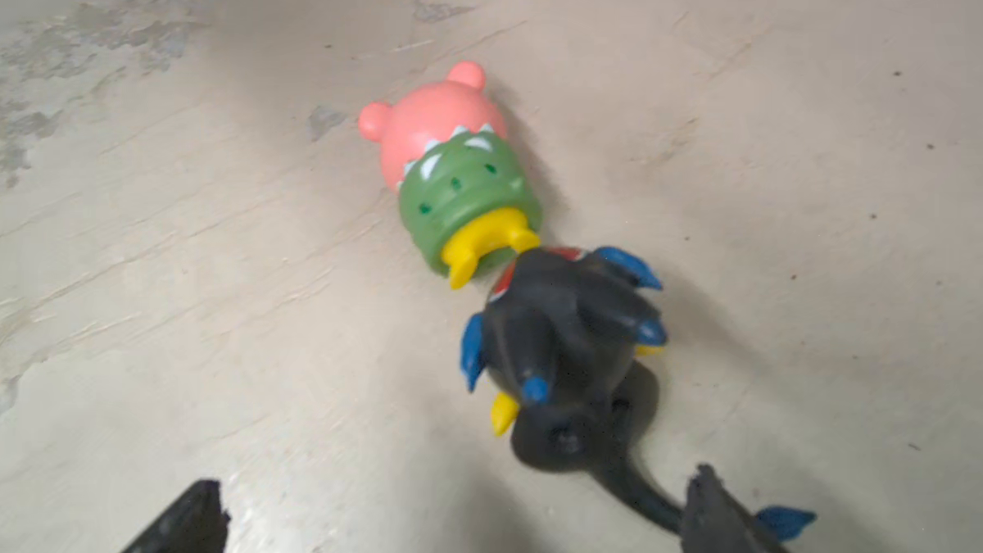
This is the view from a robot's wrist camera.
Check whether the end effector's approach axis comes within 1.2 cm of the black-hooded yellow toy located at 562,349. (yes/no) no
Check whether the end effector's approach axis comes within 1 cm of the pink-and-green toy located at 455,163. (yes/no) no
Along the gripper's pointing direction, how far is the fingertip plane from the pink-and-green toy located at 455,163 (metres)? around 0.082 m
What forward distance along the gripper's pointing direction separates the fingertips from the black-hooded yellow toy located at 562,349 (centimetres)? around 2.4 cm
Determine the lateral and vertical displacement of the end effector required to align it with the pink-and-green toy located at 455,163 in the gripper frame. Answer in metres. right by 0.002 m, up by 0.027 m
